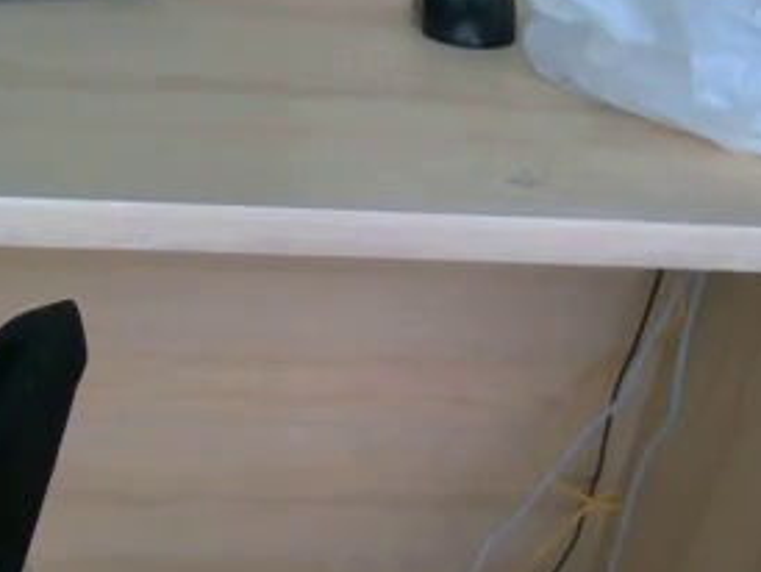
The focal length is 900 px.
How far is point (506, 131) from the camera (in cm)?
39.2
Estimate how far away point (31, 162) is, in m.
0.348
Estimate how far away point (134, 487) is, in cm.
99.7
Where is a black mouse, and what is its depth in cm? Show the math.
Position in the image: (467, 18)
Edge pixels: (415, 5), (515, 5)
Apparent span = 515 - 415 = 100 px
Physical span ≈ 5.2 cm
Depth = focal length * physical span / apparent span = 900 * 5.2 / 100 = 46.8 cm
